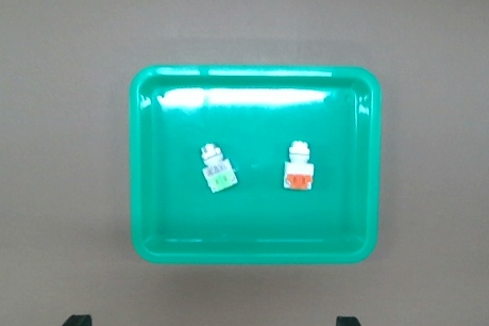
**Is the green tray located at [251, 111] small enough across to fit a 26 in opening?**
yes

